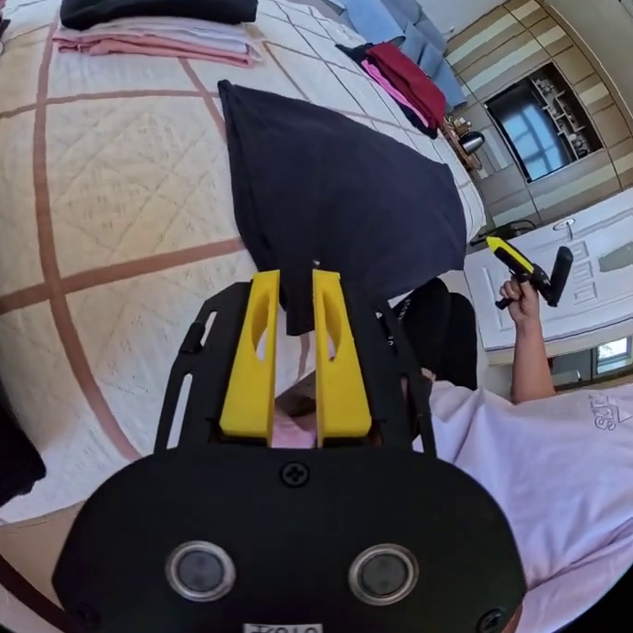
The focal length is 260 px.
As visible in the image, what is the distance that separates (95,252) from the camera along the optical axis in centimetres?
12.6

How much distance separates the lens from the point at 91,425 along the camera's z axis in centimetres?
11.6

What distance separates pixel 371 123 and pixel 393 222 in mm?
250

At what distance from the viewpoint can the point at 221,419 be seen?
0.066 metres

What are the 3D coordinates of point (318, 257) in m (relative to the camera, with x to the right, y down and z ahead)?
(0.003, -0.058, 0.248)

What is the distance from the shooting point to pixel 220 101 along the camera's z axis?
0.205 m

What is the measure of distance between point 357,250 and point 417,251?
0.155 metres

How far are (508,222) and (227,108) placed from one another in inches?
153.15

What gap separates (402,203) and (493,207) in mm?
3624

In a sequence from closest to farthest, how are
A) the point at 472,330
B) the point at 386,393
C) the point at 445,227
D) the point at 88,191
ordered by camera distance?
the point at 386,393 → the point at 88,191 → the point at 445,227 → the point at 472,330

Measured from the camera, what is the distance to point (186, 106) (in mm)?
179

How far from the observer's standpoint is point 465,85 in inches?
88.34

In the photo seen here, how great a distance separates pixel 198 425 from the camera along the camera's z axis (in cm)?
6.2

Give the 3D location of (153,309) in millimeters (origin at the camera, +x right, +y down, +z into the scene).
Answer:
(-109, -2, 150)

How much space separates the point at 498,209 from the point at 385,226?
370.4cm

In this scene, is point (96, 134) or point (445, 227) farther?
point (445, 227)

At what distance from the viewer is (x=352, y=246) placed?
0.938 feet

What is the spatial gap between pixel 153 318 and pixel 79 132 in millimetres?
177

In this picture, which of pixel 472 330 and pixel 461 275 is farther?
pixel 461 275

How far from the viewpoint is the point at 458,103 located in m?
2.260

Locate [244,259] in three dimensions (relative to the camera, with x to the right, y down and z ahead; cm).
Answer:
(-5.9, -4.6, 20.0)

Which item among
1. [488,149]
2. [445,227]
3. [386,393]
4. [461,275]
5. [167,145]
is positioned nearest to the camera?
[386,393]

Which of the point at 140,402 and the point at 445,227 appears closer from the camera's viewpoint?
the point at 140,402
